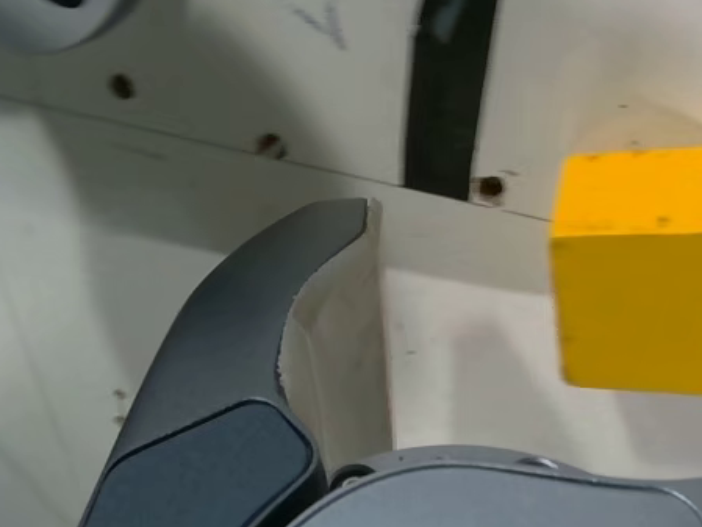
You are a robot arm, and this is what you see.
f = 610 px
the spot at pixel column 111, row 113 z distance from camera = 20 centimetres.
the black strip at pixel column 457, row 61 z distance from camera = 15 centimetres.
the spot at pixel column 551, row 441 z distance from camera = 21 centimetres.
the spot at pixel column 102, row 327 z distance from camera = 26 centimetres.
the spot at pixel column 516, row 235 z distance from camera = 17 centimetres.
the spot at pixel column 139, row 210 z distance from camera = 22 centimetres.
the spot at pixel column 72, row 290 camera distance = 26 centimetres.
